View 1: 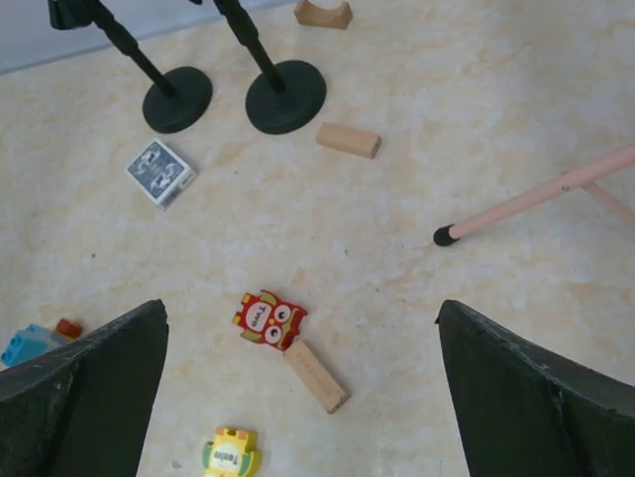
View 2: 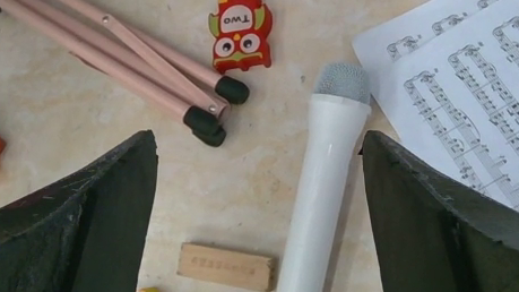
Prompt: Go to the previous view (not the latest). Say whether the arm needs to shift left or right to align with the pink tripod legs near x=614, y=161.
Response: right

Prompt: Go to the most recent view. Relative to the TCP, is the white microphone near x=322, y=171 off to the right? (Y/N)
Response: Y.

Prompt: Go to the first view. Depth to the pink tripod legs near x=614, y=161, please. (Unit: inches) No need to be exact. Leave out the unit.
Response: 12

